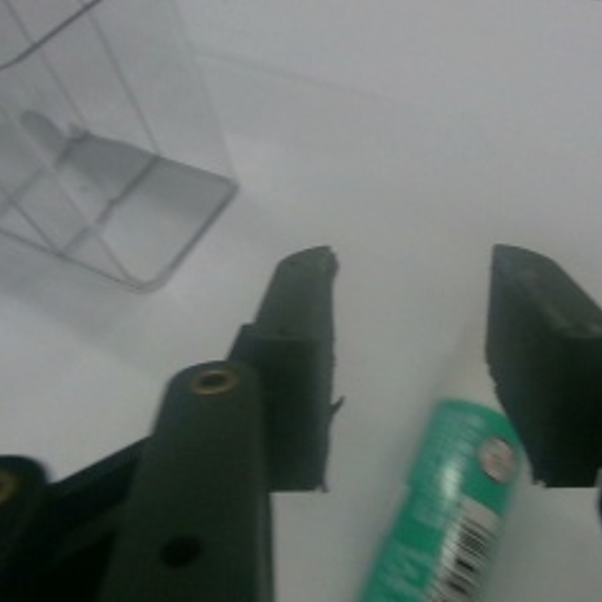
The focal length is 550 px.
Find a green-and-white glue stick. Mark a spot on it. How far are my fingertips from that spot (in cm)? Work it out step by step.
Where the fingertips would meet: pixel (416, 329), depth ≈ 11.2 cm
Green-and-white glue stick: pixel (435, 557), depth ≈ 11.4 cm
Forward = object depth - fingertip depth = 11.4 - 11.2 = 0.2 cm
Right of the fingertips ≈ 0.4 cm
Down from the fingertips ≈ 4.8 cm
Total distance = sqrt(forward^2 + right^2 + down^2) = sqrt(0.2^2 + 0.4^2 + 4.8^2) = 4.8 cm
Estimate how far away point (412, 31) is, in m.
0.272
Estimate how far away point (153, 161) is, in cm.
17.5
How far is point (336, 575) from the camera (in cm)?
13.7
